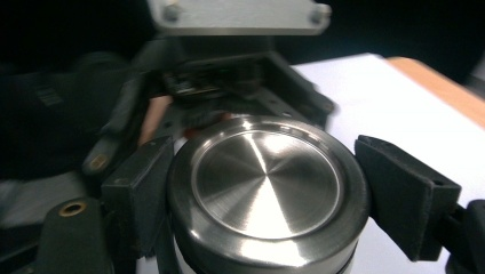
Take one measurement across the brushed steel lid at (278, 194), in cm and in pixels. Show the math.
True size ≈ 6.5 cm
Edges: (169, 194), (367, 194)
Size in pixels = 367 - 169 = 198 px
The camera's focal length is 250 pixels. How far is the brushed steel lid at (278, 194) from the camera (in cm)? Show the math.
Distance = focal length · true size / size in pixels = 250 · 6.5 / 198 = 8.2 cm
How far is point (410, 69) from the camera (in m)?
0.55
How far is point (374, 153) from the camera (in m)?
0.09
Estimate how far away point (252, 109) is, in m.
0.14
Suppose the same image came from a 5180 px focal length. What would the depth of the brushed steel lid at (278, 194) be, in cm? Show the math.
Distance = focal length · true size / size in pixels = 5180 · 6.5 / 198 = 170.1 cm
